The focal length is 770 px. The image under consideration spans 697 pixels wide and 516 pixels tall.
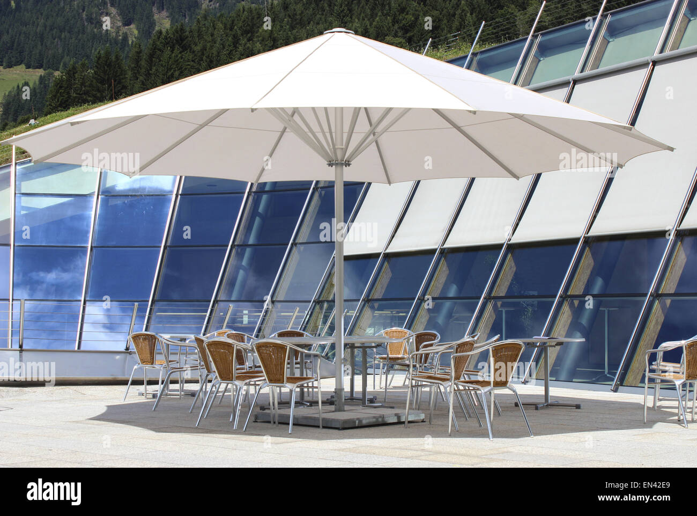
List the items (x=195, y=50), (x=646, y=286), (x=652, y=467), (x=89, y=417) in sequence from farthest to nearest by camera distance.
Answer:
1. (x=195, y=50)
2. (x=646, y=286)
3. (x=89, y=417)
4. (x=652, y=467)

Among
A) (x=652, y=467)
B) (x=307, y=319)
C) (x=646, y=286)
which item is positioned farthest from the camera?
(x=307, y=319)

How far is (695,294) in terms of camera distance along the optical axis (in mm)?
9961

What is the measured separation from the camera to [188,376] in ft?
45.2

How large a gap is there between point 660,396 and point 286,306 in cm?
889

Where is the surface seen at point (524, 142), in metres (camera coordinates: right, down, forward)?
(2.00, -1.31, 8.71)

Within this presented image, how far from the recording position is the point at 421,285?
46.2 ft

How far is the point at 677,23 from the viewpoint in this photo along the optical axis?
42.3ft

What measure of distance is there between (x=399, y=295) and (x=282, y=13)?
121 ft

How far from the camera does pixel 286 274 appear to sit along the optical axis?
17.1 m

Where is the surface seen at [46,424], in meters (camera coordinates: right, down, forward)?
(-3.03, 1.66, 7.69)

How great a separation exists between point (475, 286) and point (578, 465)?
26.5ft

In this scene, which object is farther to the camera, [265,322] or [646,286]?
[265,322]

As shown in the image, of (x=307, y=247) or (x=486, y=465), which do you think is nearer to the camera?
(x=486, y=465)

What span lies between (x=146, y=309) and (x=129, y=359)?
11.8 feet

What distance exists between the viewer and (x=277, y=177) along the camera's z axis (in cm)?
1051

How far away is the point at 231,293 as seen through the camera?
17.3 meters

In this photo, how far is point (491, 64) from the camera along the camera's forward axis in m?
16.6

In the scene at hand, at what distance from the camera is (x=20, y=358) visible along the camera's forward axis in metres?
12.8

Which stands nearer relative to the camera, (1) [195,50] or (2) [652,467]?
(2) [652,467]

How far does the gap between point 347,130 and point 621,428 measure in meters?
4.45

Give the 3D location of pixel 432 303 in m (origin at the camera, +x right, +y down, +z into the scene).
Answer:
(1.49, 0.82, 13.66)

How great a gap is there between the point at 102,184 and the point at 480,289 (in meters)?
10.4
